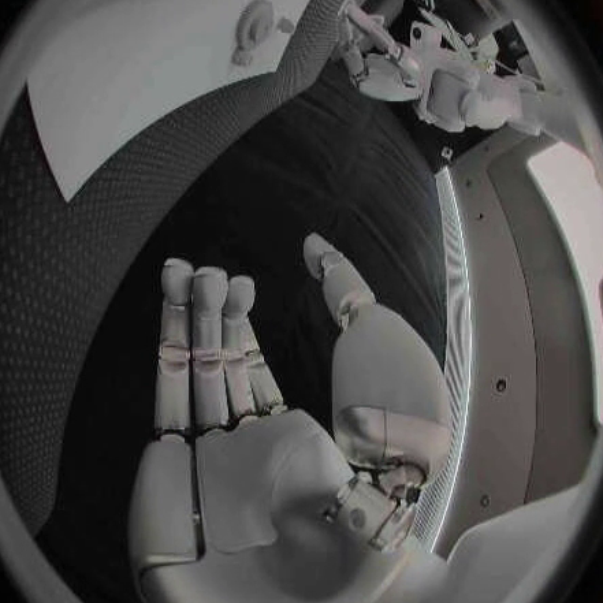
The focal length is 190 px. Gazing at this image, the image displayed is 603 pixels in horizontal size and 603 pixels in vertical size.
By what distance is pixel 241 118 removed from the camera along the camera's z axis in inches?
11.31

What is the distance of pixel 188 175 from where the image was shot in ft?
0.796

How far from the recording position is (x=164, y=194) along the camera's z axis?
0.680 ft

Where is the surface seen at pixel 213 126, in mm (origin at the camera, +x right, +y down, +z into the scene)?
(-136, -227, 225)

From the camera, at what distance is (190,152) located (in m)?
0.211

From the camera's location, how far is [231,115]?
0.251m

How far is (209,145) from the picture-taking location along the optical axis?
25.1 centimetres

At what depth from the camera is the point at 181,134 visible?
0.547 feet

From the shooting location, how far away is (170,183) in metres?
0.207

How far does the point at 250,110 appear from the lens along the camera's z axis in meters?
0.299
